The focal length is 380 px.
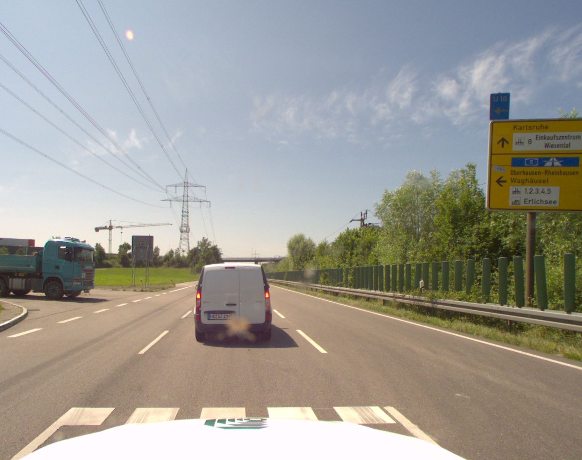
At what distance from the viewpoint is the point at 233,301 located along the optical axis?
8.12 m

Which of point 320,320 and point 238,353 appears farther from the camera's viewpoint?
point 320,320

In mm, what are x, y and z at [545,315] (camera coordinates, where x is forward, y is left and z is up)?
(8846, -5228, -1835)

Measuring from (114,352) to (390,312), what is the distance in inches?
440

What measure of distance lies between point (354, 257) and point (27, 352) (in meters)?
25.4

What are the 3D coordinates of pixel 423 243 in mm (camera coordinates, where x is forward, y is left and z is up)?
(20990, -6603, -824)

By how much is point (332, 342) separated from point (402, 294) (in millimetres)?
6937

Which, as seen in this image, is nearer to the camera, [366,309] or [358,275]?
[366,309]

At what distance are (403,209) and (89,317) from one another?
18303 mm

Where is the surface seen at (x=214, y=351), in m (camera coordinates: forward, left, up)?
(7.18, 1.53, -2.37)

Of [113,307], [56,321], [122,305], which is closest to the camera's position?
[56,321]

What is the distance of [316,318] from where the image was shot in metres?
13.0

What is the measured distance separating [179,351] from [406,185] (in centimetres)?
1803

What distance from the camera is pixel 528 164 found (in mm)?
11967

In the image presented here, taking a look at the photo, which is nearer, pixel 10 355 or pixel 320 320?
pixel 10 355

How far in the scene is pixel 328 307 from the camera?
57.5 feet

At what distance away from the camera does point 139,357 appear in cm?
643

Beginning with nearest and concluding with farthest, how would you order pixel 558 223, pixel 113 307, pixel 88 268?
1. pixel 558 223
2. pixel 113 307
3. pixel 88 268

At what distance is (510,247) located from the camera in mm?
15452

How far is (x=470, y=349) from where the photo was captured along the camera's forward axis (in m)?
7.97

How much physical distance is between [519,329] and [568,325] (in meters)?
2.08

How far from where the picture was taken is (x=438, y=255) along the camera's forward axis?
18551mm

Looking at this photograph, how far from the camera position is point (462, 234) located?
17321 mm
